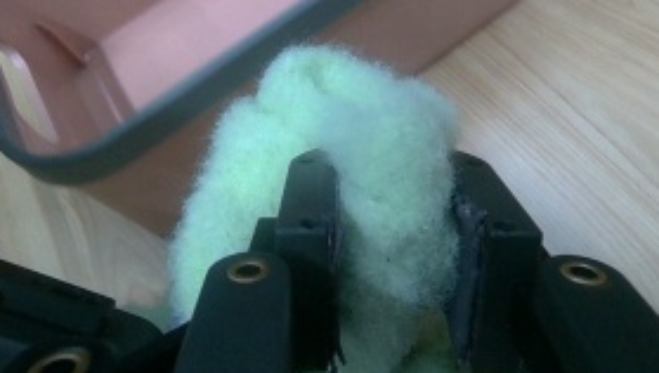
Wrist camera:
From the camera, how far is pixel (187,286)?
Around 9.3 cm.
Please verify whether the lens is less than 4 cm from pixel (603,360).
No.
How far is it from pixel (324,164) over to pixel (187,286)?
It's about 3.3 cm.
